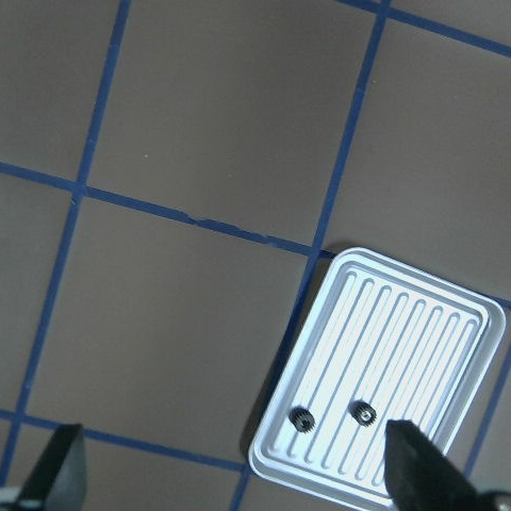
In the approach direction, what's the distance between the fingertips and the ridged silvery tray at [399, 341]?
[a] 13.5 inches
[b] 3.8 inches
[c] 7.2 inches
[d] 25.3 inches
a

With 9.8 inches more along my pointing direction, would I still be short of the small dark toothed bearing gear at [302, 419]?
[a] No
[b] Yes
b

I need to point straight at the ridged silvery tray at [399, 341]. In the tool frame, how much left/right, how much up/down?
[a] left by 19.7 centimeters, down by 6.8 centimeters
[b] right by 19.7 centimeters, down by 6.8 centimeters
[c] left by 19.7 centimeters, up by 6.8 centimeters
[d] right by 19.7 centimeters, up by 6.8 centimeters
b

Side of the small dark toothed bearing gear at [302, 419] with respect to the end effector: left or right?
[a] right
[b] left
a

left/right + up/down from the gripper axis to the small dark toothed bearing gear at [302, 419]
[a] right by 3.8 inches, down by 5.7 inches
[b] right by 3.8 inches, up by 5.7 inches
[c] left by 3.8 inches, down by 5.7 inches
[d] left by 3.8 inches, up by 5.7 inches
a

